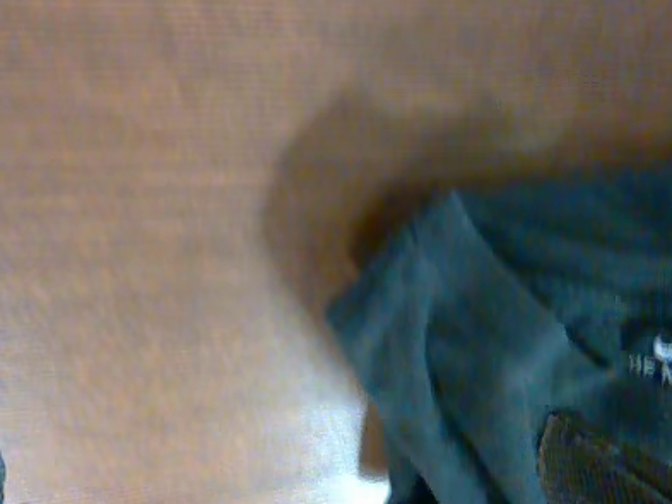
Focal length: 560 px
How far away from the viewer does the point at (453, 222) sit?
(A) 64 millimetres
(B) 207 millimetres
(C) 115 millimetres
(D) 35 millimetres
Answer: B
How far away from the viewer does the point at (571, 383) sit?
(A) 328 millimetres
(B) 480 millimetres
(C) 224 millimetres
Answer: C
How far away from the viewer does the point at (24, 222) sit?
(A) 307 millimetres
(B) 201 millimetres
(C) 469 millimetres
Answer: B
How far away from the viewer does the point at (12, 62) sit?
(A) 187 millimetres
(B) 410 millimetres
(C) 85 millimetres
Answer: A
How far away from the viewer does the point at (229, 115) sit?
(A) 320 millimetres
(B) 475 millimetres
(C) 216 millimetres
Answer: C
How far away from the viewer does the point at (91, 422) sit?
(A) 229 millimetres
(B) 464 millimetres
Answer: A
